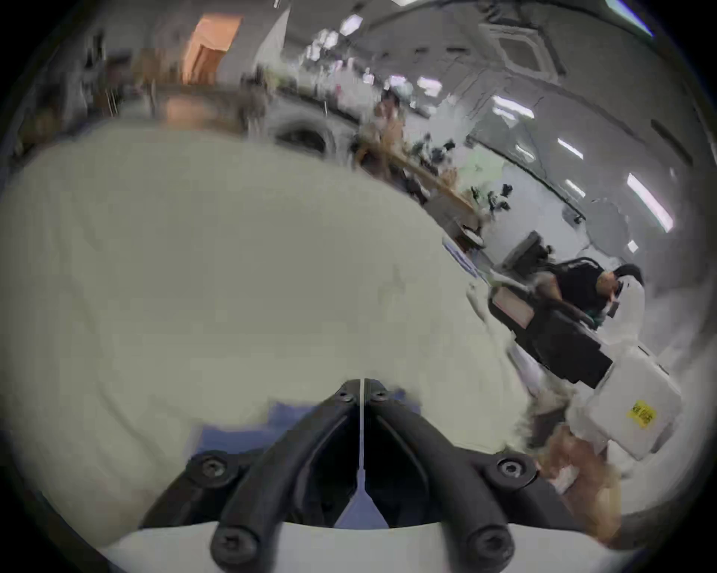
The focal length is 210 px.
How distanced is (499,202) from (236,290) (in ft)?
13.825

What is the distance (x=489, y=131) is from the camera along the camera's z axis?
4601 mm

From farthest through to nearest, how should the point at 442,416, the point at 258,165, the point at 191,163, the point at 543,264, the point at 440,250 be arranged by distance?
the point at 543,264
the point at 440,250
the point at 258,165
the point at 191,163
the point at 442,416

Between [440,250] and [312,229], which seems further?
[440,250]

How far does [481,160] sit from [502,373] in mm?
5542

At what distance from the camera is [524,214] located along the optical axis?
3651 mm

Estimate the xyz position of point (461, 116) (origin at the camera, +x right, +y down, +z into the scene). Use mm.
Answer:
(3048, -5075, 4473)

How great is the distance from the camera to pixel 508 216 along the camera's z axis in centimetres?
383.7

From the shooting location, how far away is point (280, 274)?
0.290 meters

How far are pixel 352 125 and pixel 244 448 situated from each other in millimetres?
1522

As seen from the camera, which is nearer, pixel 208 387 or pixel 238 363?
pixel 208 387

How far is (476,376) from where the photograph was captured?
34.9 centimetres

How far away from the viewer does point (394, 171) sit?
4527 millimetres

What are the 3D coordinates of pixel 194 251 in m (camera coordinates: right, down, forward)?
(-0.224, -0.049, 0.231)

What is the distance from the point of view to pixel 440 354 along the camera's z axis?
34.3 centimetres

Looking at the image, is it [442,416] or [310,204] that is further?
[310,204]

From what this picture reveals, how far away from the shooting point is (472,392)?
0.314 meters

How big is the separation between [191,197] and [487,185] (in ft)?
16.793

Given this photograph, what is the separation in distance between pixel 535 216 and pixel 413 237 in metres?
4.923

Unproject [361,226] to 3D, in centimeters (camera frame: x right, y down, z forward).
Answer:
(0.6, -15.8, 53.4)

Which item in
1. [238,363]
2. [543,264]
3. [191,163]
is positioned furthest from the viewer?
[543,264]

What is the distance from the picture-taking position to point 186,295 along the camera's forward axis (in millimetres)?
192

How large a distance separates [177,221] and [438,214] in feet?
16.360
